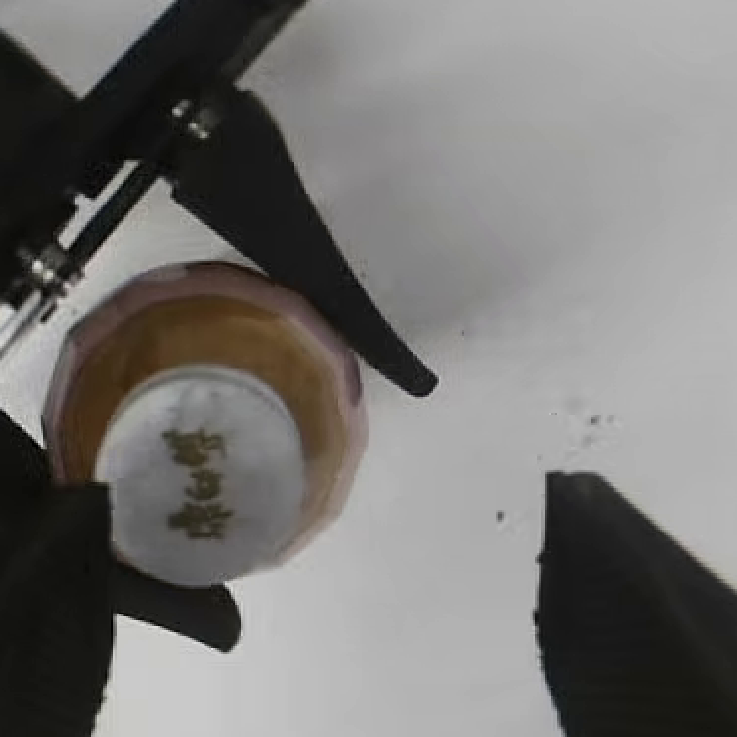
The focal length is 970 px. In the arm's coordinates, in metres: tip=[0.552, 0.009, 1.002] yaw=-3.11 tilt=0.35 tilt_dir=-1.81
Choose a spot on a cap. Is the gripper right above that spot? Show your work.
Cap: pixel (204, 477)
Where the gripper would land: (302, 471)
Error right in the image ≈ -0.017 m
Error up in the image ≈ 0.009 m
Image right, in the arm's axes = (cos(yaw), sin(yaw)) = (cos(-3.11), sin(-3.11)) = (-1.000, -0.032)
Image up, in the arm's axes = (-sin(yaw), cos(yaw)) = (0.032, -1.000)
Move = error right × image right + error up × image up = -0.017 × (-1.000, -0.032) + 0.009 × (0.032, -1.000) = (0.017, -0.008) m
Target = tip + move = (0.552, 0.009) + (0.017, -0.008) = (0.569, 0.001) m
Length of the move = √(0.017² + (-0.008)²) = 0.019 m
Lined up (within 0.02 m)? 0.019 < 0.02, so yes
